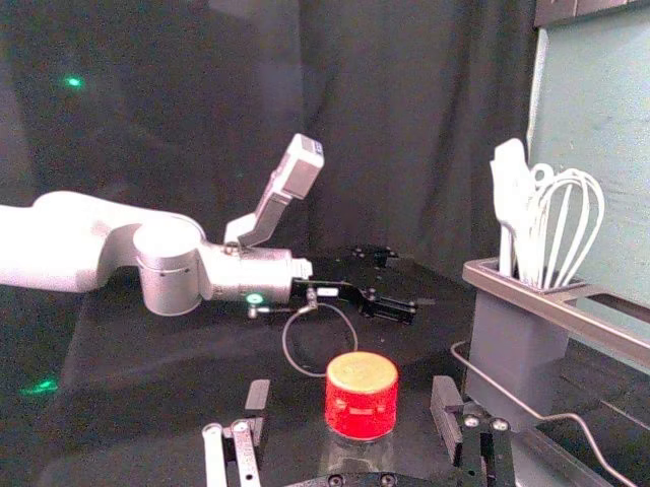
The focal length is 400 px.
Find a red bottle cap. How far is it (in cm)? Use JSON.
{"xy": [362, 395], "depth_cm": 15.0}
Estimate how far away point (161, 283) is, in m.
0.372
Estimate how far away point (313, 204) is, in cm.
85.1
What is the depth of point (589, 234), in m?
0.782
